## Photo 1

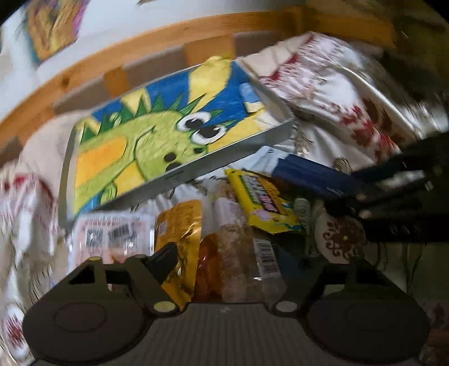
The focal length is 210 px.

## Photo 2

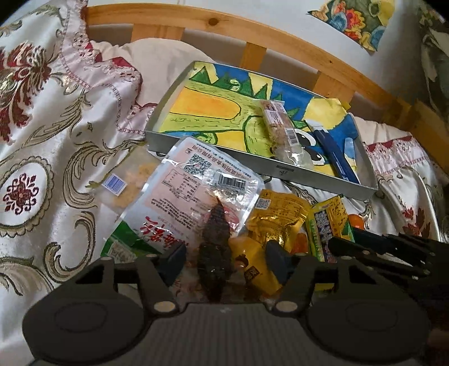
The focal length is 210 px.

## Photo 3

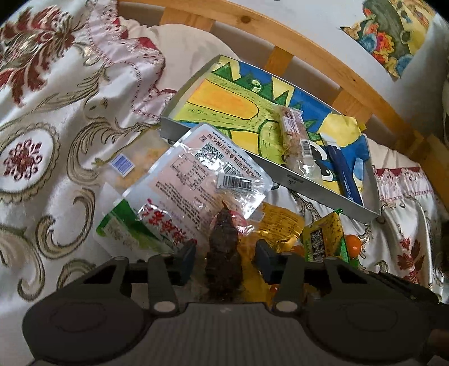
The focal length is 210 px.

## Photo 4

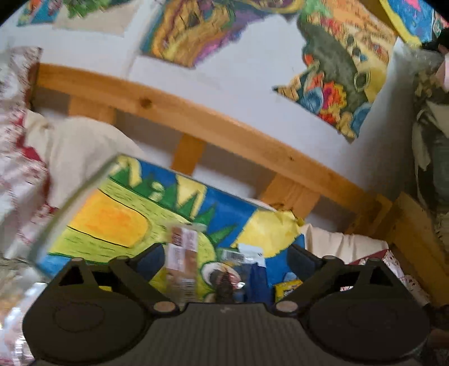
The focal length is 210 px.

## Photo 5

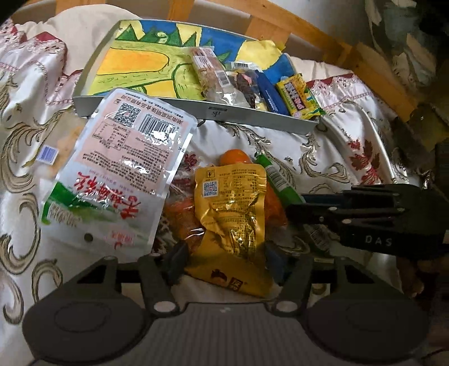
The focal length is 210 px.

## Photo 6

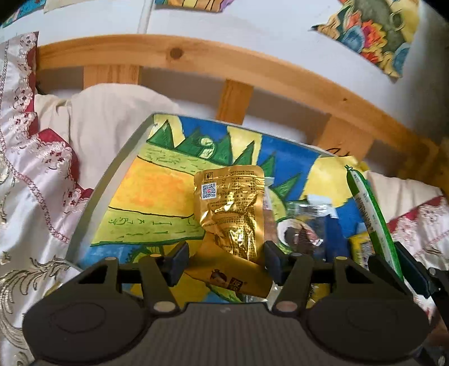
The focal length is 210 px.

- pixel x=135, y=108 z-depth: 27.8 cm
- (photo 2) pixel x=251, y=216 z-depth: 20.1 cm
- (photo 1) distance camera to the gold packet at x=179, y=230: 17.4 cm
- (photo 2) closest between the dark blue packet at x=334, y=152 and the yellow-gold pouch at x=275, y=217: The yellow-gold pouch
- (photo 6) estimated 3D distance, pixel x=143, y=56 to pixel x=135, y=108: 8.9 cm
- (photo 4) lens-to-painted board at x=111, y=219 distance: 27.0 cm
